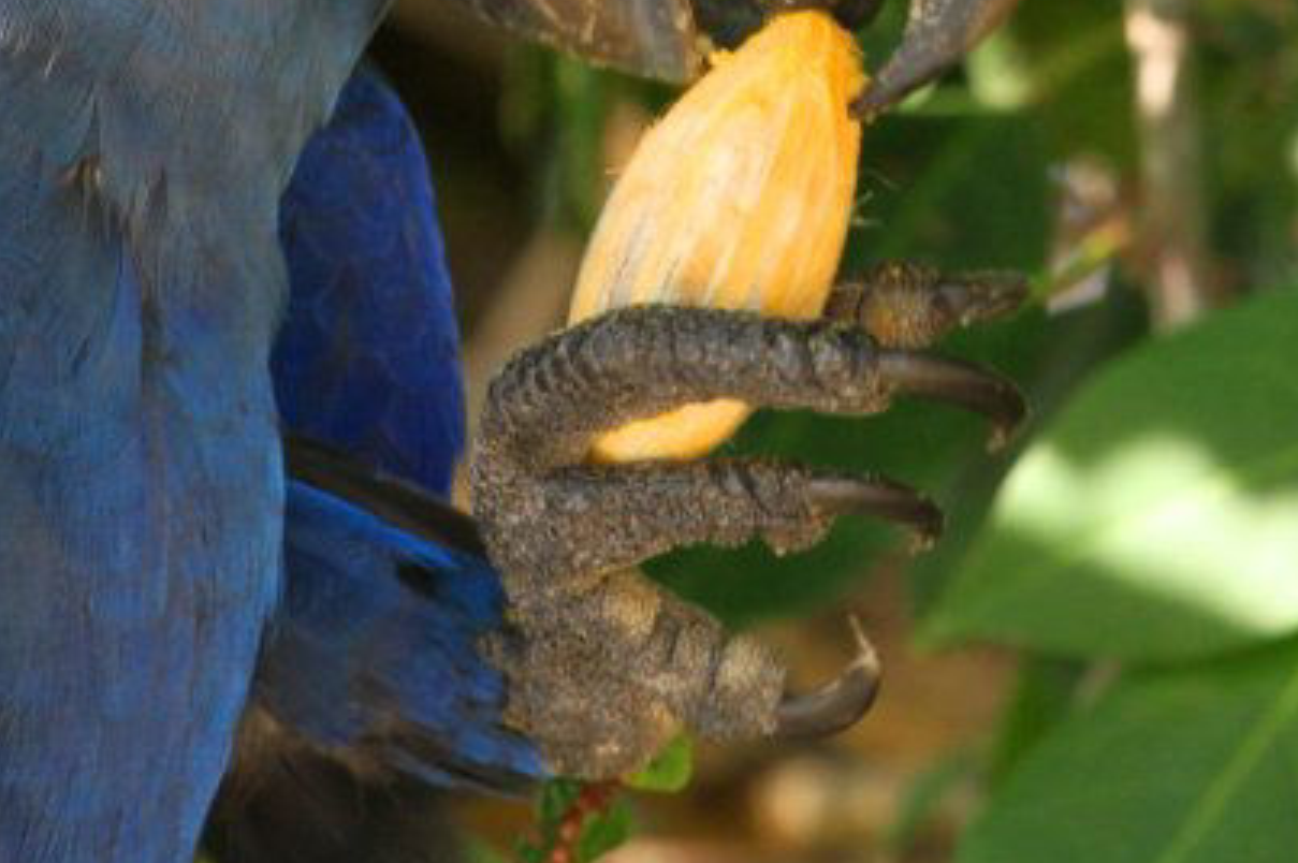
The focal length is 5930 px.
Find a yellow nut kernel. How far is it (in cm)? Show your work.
Location: (732, 207)
Opposite edges: (610, 462), (822, 17)
Size in pixels = sqrt((822 - 610)^2 + (462 - 17)^2) = 493 px
Actual size: about 5.4 cm
Distance = focal length * actual size / size in pixels = 5930 * 5.4 / 493 = 65.0 cm
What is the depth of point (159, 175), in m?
0.657
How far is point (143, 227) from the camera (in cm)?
65.6
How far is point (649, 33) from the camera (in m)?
0.645
